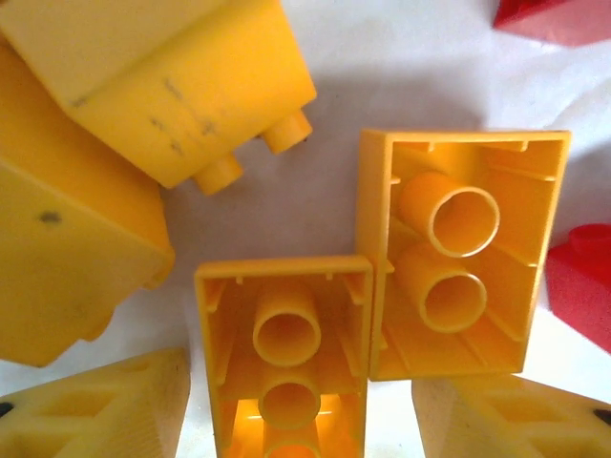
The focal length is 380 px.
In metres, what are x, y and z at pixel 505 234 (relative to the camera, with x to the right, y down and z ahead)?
(0.042, 0.000, 0.076)

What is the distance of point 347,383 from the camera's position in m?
0.077

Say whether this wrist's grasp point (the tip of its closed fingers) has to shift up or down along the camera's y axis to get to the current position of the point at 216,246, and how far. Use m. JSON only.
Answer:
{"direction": "up", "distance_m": 0.031}

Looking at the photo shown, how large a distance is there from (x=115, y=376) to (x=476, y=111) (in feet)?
0.311

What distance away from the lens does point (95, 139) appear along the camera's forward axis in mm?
60

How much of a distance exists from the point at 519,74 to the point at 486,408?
0.226ft

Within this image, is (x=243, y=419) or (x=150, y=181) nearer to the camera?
(x=150, y=181)

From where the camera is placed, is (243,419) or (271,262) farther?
(243,419)

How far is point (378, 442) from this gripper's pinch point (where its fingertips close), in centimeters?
3.9

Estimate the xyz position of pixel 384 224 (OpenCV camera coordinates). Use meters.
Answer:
(0.015, -0.001, 0.065)

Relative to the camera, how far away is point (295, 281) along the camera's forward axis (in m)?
0.080

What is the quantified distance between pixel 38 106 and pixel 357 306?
0.201 ft

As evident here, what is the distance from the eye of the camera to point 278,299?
73 millimetres

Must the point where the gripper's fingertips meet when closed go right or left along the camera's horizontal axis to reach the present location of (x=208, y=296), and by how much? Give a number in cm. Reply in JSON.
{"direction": "left", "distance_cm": 1.7}

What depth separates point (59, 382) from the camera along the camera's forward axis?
0.072m

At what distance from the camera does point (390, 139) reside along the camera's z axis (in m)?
0.060

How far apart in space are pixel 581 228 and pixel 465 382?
49 millimetres

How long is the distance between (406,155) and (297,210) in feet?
0.088

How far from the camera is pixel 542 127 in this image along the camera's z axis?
0.085 m

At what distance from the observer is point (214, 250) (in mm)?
88

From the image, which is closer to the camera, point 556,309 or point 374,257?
point 374,257

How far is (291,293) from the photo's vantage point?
7.5 centimetres

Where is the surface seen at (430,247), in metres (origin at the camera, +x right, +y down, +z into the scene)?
(0.027, 0.003, 0.078)

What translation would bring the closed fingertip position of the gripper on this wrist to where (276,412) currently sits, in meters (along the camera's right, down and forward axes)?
(-0.006, 0.003, -0.016)

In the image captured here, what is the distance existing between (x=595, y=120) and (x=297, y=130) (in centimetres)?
7.0
